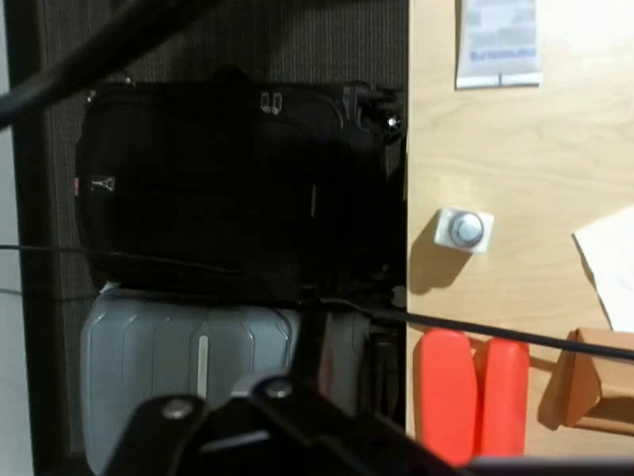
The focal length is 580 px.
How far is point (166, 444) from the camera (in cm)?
9.8
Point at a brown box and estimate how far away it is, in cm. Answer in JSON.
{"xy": [602, 401], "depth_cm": 34.2}
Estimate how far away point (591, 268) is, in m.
0.379
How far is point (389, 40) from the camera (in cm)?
112.2
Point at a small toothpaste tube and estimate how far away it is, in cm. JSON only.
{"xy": [500, 24], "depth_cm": 37.1}
